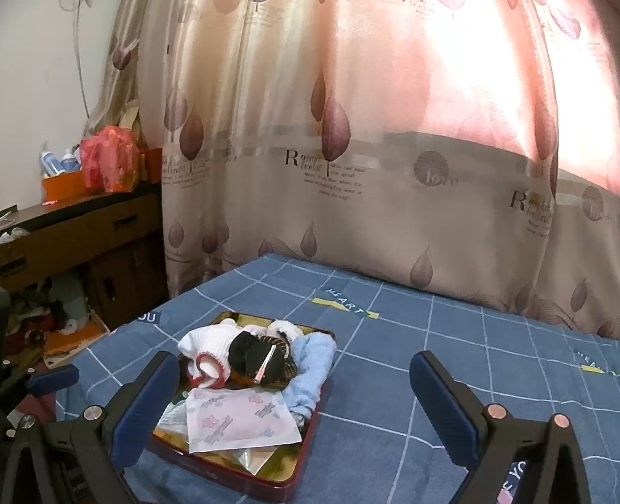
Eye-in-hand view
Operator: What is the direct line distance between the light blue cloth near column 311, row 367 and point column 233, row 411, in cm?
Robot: ~9.7 centimeters
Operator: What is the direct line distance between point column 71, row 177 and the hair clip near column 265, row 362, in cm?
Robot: ~103.4 centimeters
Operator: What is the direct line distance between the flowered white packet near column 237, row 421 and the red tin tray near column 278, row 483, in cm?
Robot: ~6.6 centimeters
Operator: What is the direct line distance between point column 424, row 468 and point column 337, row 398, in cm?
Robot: ~14.4 centimeters
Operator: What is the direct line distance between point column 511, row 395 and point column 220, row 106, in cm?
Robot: ~92.9 centimeters
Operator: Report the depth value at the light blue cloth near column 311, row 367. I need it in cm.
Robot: ~27.1 centimeters
